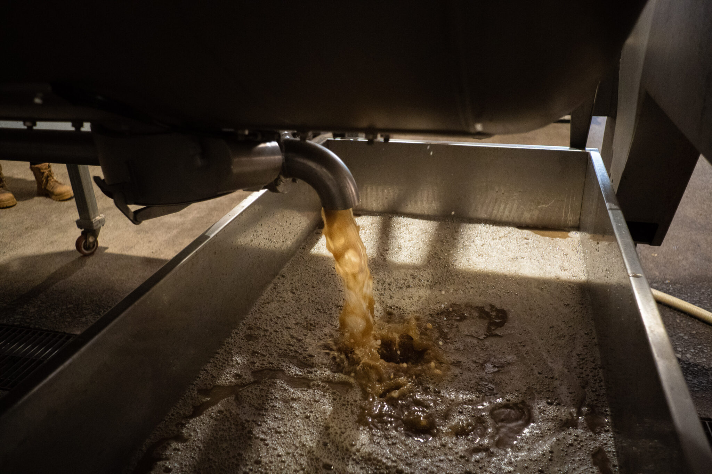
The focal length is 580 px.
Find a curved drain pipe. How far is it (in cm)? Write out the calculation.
Position in the image: (320, 173)
Opposite edges: (282, 139), (357, 204)
Apparent size = sqrt((357 - 282)**2 + (204 - 139)**2) = 99 px
Actual size ~ 21.7 cm
Depth = focal length * actual size / apparent size = 580 * 21.7 / 99 = 127.1 cm
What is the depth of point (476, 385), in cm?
143.5
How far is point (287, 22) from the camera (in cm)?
87.0
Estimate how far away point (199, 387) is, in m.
1.430
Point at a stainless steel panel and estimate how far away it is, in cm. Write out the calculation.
Position in the image: (468, 180)
Opposite edges: (324, 143), (581, 190)
Apparent size = sqrt((581 - 324)**2 + (190 - 143)**2) = 261 px
Actual size ~ 96.5 cm
Depth = focal length * actual size / apparent size = 580 * 96.5 / 261 = 214.4 cm
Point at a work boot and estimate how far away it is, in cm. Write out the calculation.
Position in the image: (50, 183)
Opposite edges: (30, 165), (66, 200)
Apparent size = sqrt((66 - 30)**2 + (200 - 165)**2) = 50 px
Actual size ~ 25.2 cm
Depth = focal length * actual size / apparent size = 580 * 25.2 / 50 = 292.3 cm
